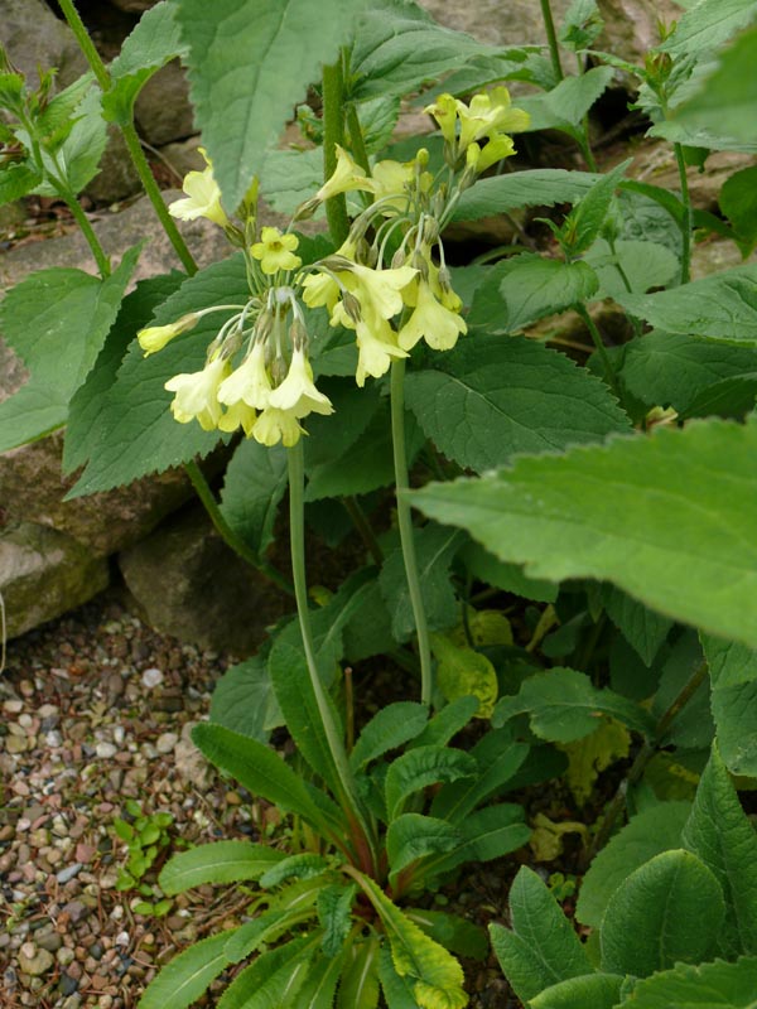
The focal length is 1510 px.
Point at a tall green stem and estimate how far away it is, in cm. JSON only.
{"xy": [409, 522], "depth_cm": 89.4}
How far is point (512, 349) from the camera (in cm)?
89.9
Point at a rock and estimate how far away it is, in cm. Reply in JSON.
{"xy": [199, 587], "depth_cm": 127.4}
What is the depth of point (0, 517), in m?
1.286
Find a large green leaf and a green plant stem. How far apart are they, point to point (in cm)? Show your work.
Large green leaf: at (510, 402), depth ≈ 88.4 cm
Green plant stem: at (309, 648), depth ≈ 91.1 cm
Gap across the image ≈ 18.8 cm
Depth gap = 91.1 - 88.4 = 2.7 cm
Distance = sqrt(gap across the image^2 + depth gap^2) = sqrt(18.8^2 + 2.7^2) = 19.0 cm
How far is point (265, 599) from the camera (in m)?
1.296
